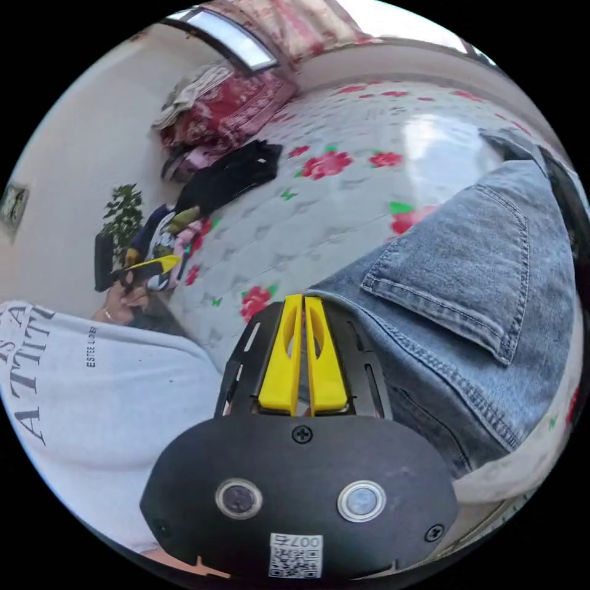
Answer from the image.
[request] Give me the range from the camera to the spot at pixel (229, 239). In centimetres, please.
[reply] I'd say 53.5 centimetres.
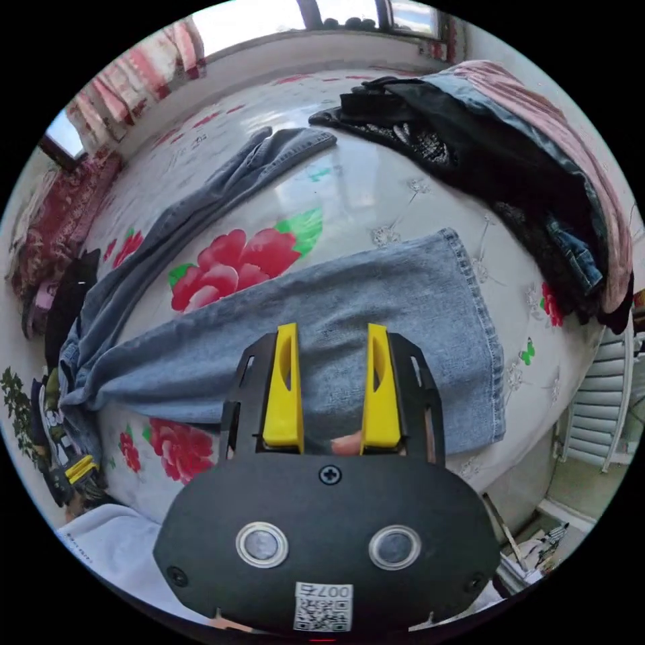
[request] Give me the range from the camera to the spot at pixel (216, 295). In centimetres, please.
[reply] I'd say 22.5 centimetres.
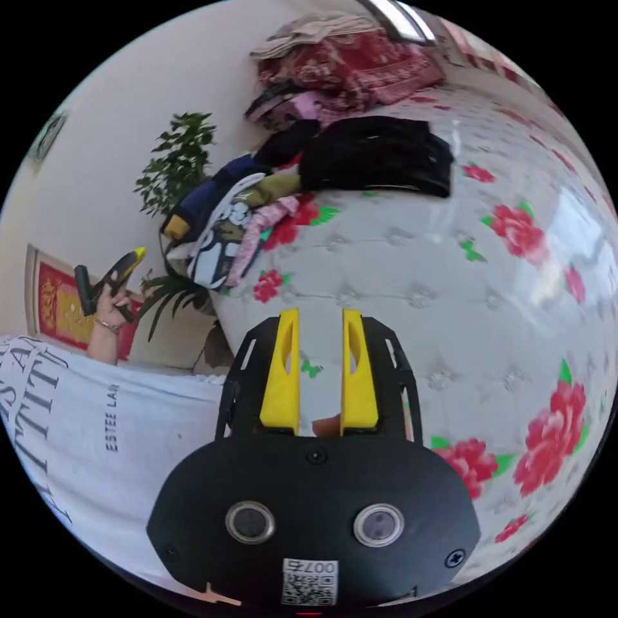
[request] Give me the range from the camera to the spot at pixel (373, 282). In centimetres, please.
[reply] I'd say 31.3 centimetres.
